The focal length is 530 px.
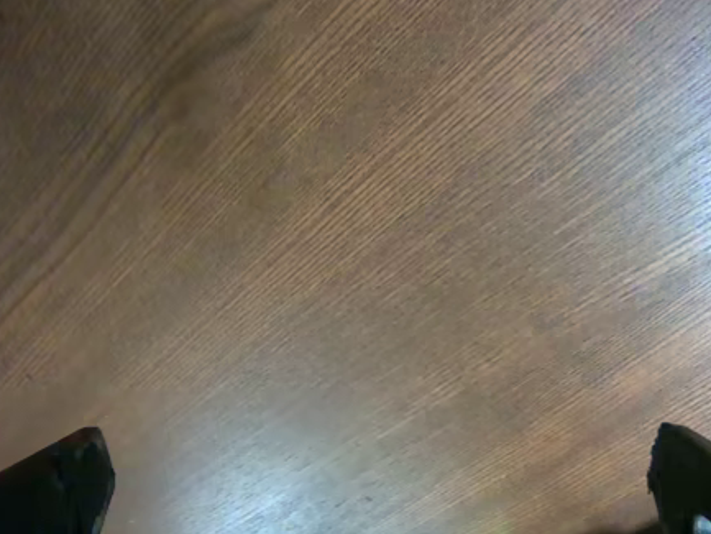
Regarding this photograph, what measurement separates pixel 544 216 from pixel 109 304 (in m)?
0.220

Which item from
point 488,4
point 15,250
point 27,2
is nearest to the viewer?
point 488,4

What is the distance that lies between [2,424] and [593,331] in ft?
1.132

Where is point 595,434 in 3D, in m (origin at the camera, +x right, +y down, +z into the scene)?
(0.119, 0.083, 0.260)

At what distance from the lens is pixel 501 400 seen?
0.262 metres

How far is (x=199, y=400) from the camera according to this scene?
29.6 cm

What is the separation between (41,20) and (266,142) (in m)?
0.108

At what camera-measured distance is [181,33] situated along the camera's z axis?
0.219m

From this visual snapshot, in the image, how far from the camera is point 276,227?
0.246 meters

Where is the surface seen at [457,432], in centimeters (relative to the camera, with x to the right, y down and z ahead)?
(5.3, 8.6, 27.4)

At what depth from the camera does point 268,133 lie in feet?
0.753

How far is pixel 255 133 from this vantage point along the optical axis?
0.756 feet

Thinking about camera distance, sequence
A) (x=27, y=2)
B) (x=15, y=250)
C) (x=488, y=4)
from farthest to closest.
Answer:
(x=15, y=250) > (x=27, y=2) > (x=488, y=4)

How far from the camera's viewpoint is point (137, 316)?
280mm

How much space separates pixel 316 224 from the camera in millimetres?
242

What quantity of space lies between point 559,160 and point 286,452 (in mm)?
209

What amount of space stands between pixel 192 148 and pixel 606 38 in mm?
174

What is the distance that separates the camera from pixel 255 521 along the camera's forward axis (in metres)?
0.326

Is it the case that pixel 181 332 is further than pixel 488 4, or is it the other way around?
pixel 181 332

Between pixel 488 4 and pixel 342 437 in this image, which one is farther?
pixel 342 437

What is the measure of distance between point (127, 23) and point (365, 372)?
0.622ft

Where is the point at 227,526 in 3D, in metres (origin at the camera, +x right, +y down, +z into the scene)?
(-0.079, 0.161, 0.333)

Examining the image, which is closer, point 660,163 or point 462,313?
point 660,163
